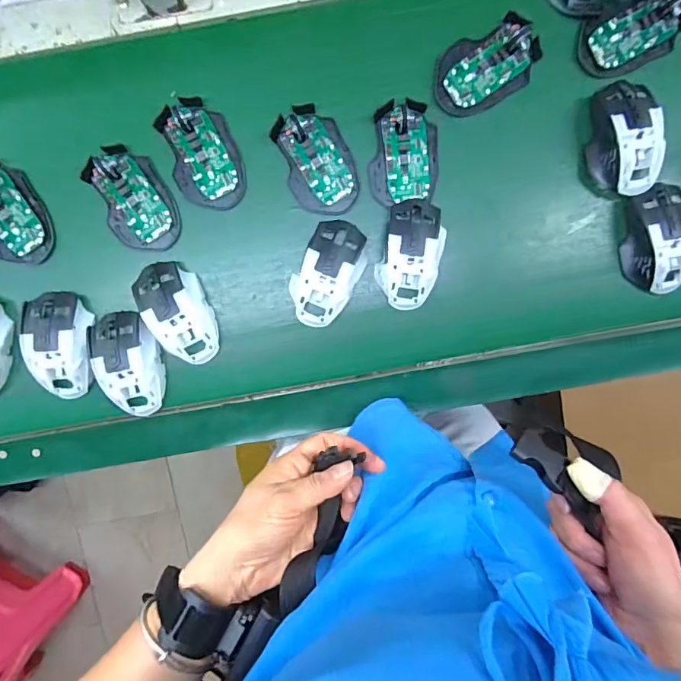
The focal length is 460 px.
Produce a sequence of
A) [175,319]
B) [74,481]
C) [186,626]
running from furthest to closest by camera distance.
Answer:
[74,481]
[175,319]
[186,626]

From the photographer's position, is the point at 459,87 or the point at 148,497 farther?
the point at 148,497

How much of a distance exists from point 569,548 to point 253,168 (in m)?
0.452

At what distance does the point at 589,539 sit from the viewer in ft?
0.993

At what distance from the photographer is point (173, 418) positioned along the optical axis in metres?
0.526

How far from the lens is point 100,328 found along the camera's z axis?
0.497 meters

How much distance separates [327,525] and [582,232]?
1.398 feet

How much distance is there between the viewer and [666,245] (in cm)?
47.5

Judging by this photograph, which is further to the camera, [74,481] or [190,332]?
[74,481]

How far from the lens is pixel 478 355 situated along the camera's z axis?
1.709 ft

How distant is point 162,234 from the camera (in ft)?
1.636

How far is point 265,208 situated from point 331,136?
105mm

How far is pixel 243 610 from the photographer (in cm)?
31.5

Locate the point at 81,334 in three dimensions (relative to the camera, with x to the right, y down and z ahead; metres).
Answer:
(-0.277, -0.007, 0.490)

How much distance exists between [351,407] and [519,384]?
0.197 metres

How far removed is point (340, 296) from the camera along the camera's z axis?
0.490 m

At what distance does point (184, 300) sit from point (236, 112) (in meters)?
0.210

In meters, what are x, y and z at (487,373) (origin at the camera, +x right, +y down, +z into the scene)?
(0.169, 0.038, 0.526)

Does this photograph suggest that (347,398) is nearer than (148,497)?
Yes

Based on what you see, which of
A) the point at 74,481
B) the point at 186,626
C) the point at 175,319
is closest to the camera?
the point at 186,626

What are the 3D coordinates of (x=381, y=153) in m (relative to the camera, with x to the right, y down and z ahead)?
(0.045, -0.204, 0.498)

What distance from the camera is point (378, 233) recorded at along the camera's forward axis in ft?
1.653

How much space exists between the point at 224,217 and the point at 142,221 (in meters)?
0.087
